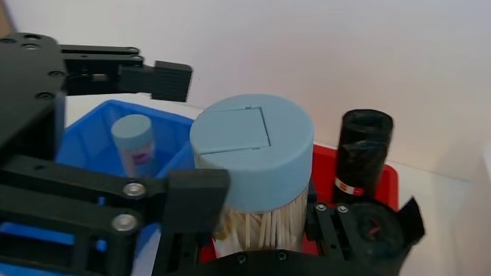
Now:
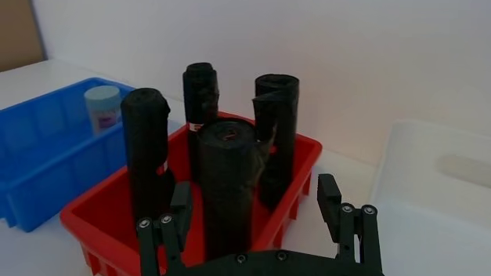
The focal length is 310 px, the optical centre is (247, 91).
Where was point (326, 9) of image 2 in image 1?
[388, 16]
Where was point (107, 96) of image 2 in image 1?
[140, 131]
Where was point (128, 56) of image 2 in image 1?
hidden
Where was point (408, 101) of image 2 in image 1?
[476, 110]
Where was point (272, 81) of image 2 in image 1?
[363, 123]
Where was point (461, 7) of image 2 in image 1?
out of view
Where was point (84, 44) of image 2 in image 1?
hidden
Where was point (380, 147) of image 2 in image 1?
[438, 153]
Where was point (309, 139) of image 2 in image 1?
hidden
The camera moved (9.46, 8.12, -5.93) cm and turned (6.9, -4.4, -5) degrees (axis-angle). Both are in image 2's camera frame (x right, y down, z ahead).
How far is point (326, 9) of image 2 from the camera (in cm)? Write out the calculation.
Match in image 1: (388, 16)
Lens distortion: small
Without the rotation = (388, 16) rotated by (-6.9, 4.4, 5) degrees = (419, 66)
Parallax in x = 419 - 326 = 93 px
Pixels from centre = 419 - 247 = 172 px
Depth = (focal length · move right - pixels from centre · move ahead) / parallax = (310 · 9.46 - 172 · (-5.93)) / 93 = (2932.6 - (-1019.96)) / 93 = 3952.56 / 93 = 42.5 cm
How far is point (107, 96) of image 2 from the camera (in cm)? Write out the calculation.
Match in image 1: (140, 131)
Lens distortion: small
Without the rotation = (140, 131) rotated by (-6.9, 4.4, 5) degrees = (159, 160)
Parallax in y = 160 - 96 = 64 px
Pixels from centre = 160 - 91 = 69 px
Depth = (focal length · move down - pixels from centre · move ahead) / parallax = (310 · 8.12 - 69 · (-5.93)) / 64 = (2517.2 - (-409.17)) / 64 = 2926.37 / 64 = 45.7 cm
